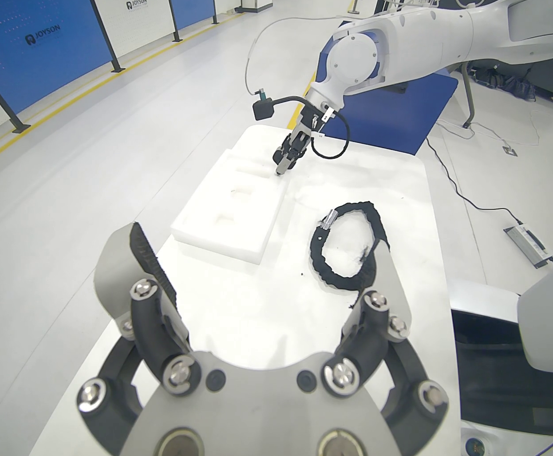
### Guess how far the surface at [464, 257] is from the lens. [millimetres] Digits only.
1221

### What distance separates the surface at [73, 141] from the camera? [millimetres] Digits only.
1690

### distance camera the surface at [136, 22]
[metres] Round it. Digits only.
2.61

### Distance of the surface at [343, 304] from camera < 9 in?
No.

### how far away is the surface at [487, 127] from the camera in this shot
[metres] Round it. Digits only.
2.17

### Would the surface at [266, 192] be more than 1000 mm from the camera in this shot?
No.

